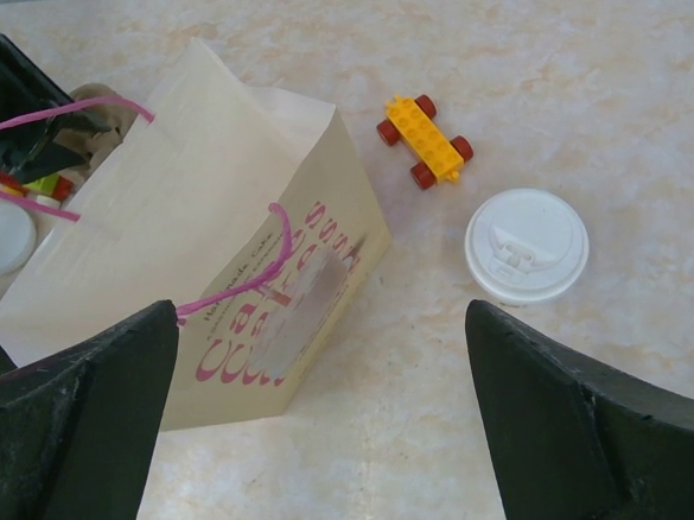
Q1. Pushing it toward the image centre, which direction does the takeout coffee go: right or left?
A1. left

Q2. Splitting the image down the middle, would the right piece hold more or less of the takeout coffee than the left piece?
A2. more

